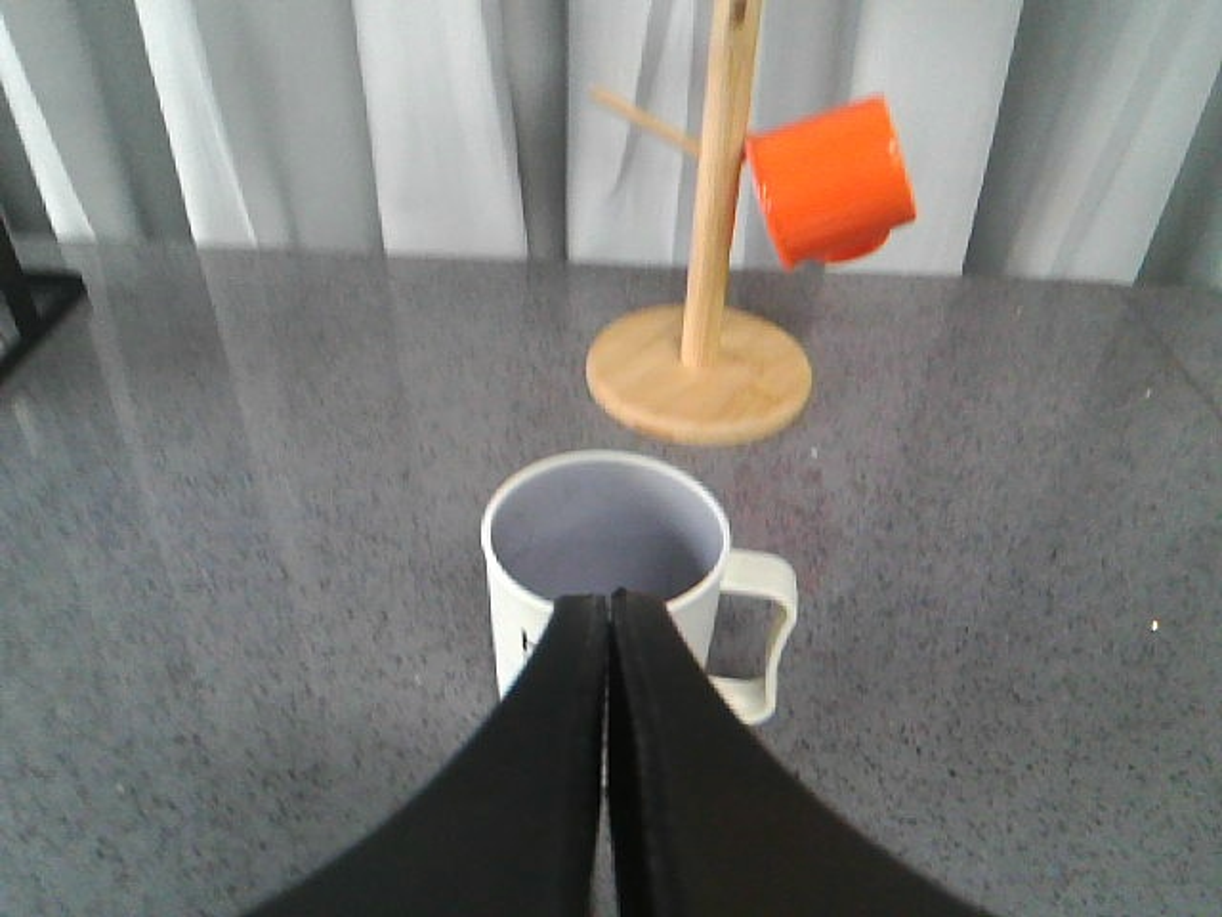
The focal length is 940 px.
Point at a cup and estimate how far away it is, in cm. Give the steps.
Location: (833, 190)
Endpoints: (761, 210), (903, 164)
Apparent span = √((903 - 761)² + (210 - 164)²) = 149 px
Physical span ≈ 6.9 cm
Depth = focal length × physical span / apparent span = 940 × 6.9 / 149 = 43.5 cm
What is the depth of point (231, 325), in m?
0.594
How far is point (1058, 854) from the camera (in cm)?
33.3
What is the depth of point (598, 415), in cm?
53.0
